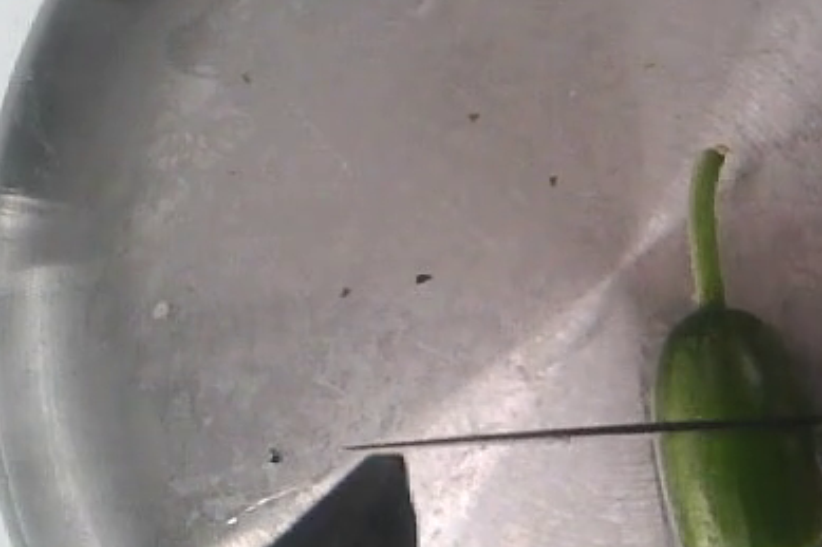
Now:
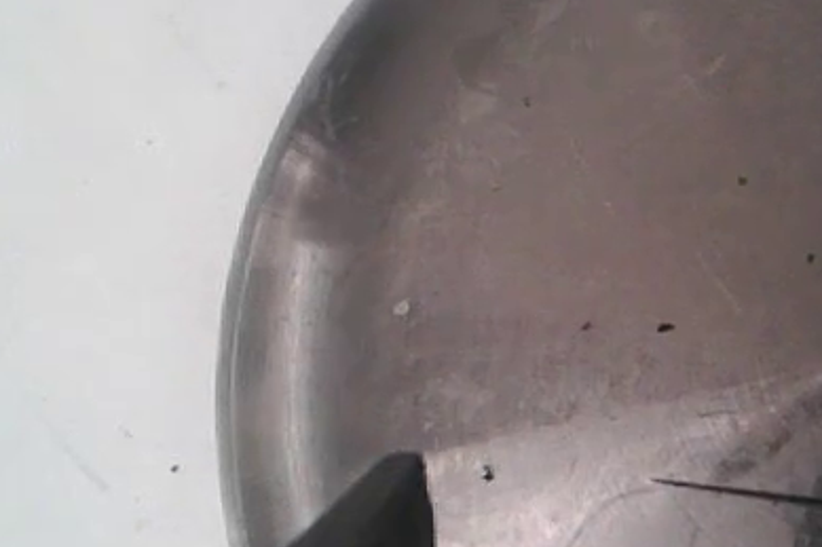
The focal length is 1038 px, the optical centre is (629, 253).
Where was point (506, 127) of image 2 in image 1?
[228, 110]
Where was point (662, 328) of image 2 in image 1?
[420, 279]
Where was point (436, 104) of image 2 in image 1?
[154, 100]
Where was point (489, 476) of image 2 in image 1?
[276, 458]
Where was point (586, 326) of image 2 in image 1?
[345, 292]
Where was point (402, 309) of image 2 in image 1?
[161, 311]
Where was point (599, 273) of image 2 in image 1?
[348, 237]
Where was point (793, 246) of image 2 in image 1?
[533, 170]
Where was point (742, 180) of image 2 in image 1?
[472, 115]
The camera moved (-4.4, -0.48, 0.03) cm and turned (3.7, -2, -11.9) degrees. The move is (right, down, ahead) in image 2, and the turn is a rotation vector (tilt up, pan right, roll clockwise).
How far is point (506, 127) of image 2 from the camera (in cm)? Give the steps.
In image 1: (228, 110)
Lens distortion: small
Without the rotation = (228, 110) rotated by (-3.7, 2, 11.9) degrees = (303, 105)
Parallax in x = 303 - 506 = -203 px
Pixels from centre = 303 - 629 = -326 px
Depth = (focal length * move right - pixels from centre * move ahead) / parallax = (1038 * (-4.4) - (-326) * 0.03) / (-203) = (-4567.2 - (-9.78)) / (-203) = -4557.42 / (-203) = 22.5 cm
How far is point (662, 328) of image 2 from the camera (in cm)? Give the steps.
In image 1: (420, 279)
Lens distortion: small
Without the rotation = (420, 279) rotated by (-3.7, 2, 11.9) degrees = (449, 306)
Parallax in x = 449 - 662 = -213 px
Pixels from centre = 449 - 629 = -180 px
Depth = (focal length * move right - pixels from centre * move ahead) / parallax = (1038 * (-4.4) - (-180) * 0.03) / (-213) = (-4567.2 - (-5.4)) / (-213) = -4561.8 / (-213) = 21.4 cm
